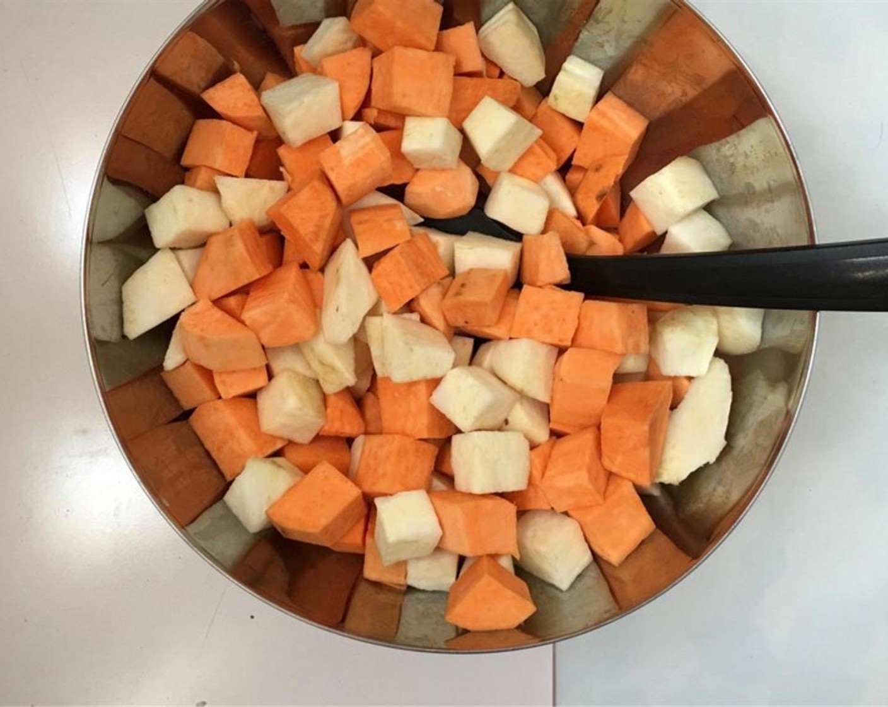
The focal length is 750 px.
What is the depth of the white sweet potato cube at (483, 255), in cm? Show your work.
Edges: (454, 251), (519, 262)
Physical size ≈ 2.4 cm
Size in the image = √((519 - 454)² + (262 - 251)²) = 66 px
Depth = focal length × physical size / size in the image = 750 × 2.4 / 66 = 27.3 cm
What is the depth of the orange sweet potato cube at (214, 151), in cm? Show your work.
Edges: (187, 140), (252, 155)
Physical size ≈ 2.4 cm
Size in the image = √((252 - 187)² + (155 - 140)²) = 67 px
Depth = focal length × physical size / size in the image = 750 × 2.4 / 67 = 26.9 cm
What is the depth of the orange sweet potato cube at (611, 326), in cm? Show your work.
Edges: (573, 339), (649, 338)
Physical size ≈ 2.6 cm
Size in the image = √((649 - 573)² + (339 - 338)²) = 76 px
Depth = focal length × physical size / size in the image = 750 × 2.6 / 76 = 25.7 cm
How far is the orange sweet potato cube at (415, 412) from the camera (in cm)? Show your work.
Edges: (381, 428), (455, 429)
Physical size ≈ 2.6 cm
Size in the image = √((455 - 381)² + (429 - 428)²) = 74 px
Depth = focal length × physical size / size in the image = 750 × 2.6 / 74 = 26.4 cm
